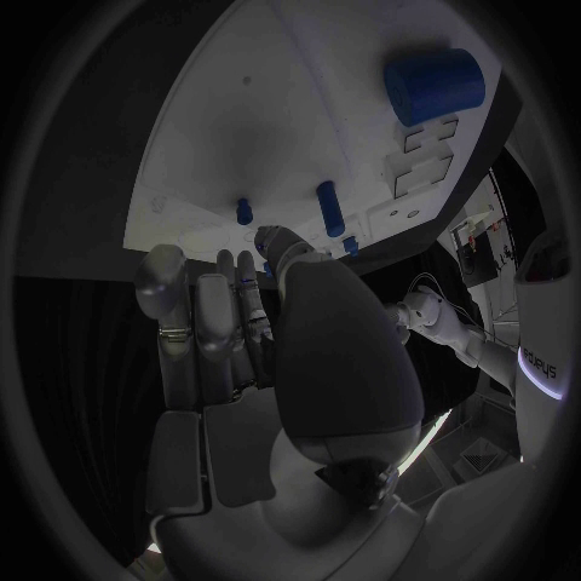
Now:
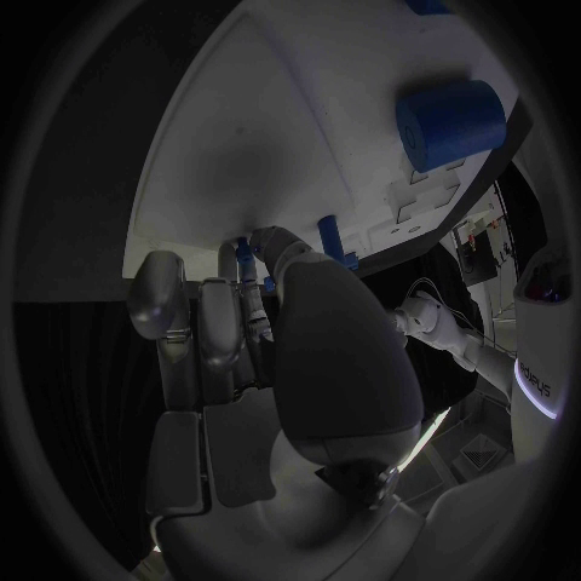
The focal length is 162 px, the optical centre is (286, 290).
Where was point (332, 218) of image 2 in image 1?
[330, 185]
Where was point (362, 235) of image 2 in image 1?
[361, 217]
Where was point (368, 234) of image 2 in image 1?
[367, 216]
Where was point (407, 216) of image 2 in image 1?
[404, 190]
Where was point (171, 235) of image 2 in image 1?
[175, 190]
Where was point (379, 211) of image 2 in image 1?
[377, 188]
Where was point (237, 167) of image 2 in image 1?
[243, 117]
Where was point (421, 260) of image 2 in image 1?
[421, 260]
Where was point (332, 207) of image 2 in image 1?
[330, 173]
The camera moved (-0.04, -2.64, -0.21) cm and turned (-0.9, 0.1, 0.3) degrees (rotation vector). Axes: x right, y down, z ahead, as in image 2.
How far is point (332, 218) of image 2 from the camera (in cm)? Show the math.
In image 1: (330, 185)
Lens distortion: too large to triangulate
Estimated depth ≈ 12.6 cm
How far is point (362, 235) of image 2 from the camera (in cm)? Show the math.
In image 1: (361, 217)
Lens distortion: too large to triangulate
Estimated depth ≈ 21.3 cm
